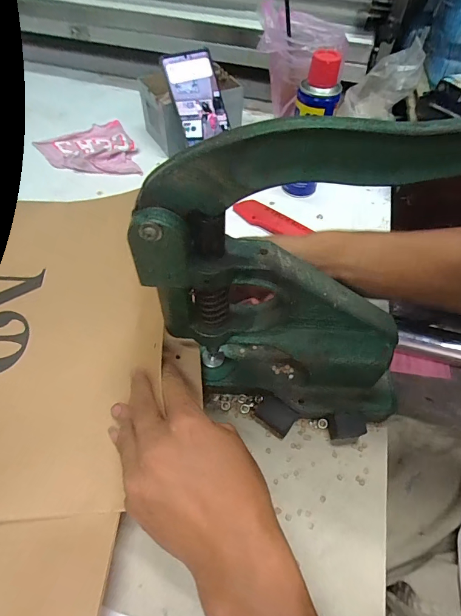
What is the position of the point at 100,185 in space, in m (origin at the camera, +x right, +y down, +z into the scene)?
(-0.193, -0.182, 0.524)

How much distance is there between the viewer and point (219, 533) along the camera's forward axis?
0.195 metres

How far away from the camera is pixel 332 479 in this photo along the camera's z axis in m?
0.299

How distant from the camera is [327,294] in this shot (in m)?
0.234

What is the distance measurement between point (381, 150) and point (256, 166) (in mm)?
56

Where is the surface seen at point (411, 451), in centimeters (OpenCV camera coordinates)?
(20.4, 16.1, 39.8)

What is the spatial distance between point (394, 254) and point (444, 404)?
0.950 meters

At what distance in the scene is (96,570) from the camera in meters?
0.233

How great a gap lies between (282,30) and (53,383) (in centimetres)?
53.8

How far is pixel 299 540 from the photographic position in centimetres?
27.3

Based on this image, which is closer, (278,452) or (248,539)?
(248,539)

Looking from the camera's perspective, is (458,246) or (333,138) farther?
(458,246)

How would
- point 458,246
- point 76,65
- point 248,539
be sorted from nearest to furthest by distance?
point 248,539, point 458,246, point 76,65

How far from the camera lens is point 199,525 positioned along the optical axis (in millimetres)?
196

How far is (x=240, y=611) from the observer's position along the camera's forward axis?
0.179m

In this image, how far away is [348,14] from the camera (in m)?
0.595

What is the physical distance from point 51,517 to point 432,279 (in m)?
0.360

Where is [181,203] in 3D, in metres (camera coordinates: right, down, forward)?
(-0.025, -0.054, 0.182)

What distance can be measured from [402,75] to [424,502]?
0.570 m

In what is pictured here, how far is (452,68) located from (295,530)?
0.670 meters

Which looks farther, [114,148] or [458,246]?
[114,148]

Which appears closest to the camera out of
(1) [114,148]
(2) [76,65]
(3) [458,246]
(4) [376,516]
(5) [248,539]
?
(5) [248,539]

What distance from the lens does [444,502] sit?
366 mm
